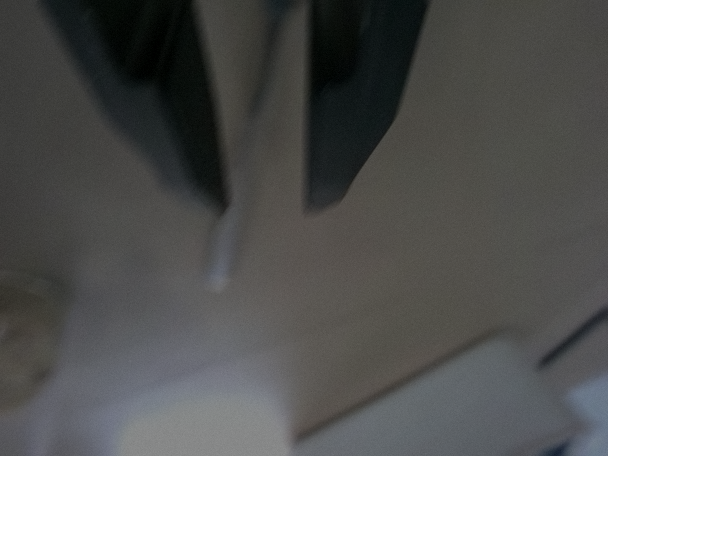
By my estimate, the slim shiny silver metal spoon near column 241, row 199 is 0.15 meters from the camera.
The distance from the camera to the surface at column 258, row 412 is 0.30 meters.
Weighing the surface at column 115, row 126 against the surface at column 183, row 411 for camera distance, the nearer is the surface at column 115, row 126.
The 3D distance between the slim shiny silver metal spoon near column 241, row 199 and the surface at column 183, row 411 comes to 0.19 meters.
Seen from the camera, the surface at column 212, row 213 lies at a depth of 0.15 meters.
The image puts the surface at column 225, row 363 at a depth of 0.23 meters.
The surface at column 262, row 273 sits 0.19 meters from the camera.
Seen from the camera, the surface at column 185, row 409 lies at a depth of 0.26 meters.
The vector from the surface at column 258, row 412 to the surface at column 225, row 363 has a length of 0.09 meters.
